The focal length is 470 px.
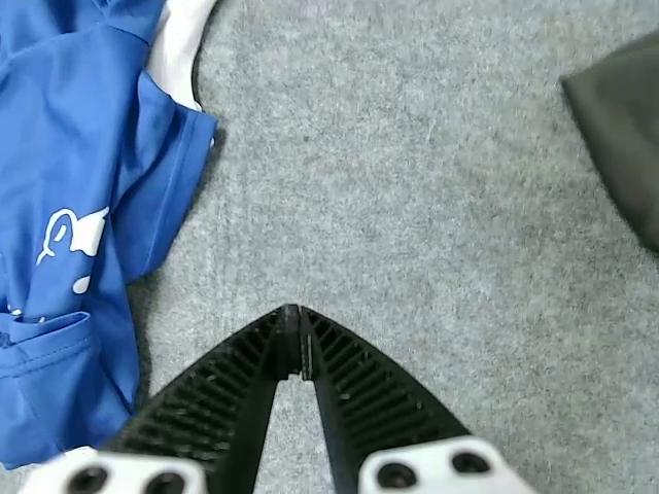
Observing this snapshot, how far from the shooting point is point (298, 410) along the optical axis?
28.7 centimetres

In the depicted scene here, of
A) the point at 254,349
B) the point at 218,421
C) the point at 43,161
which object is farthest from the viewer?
the point at 43,161

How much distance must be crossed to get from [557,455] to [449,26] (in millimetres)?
269

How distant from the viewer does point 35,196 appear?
10.87 inches

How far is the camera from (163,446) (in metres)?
0.081

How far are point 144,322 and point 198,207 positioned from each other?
0.081m

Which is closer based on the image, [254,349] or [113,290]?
[254,349]

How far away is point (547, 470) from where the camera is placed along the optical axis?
27.6 cm

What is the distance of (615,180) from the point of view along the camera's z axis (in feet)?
0.918

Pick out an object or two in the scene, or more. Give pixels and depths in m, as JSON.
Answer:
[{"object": "blue shirt", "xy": [72, 154], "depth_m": 0.265}]

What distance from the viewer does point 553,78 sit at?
28.9 cm

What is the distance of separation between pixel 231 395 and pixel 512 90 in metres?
0.271

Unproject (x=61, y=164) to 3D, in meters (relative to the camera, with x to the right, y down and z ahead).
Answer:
(-0.146, -0.044, 0.268)

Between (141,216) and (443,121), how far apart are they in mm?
194

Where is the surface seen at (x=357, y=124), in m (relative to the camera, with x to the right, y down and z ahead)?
(0.026, -0.075, 0.297)

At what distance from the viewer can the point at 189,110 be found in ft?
0.942

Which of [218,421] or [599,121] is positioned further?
[599,121]

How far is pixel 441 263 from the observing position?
28.9 cm
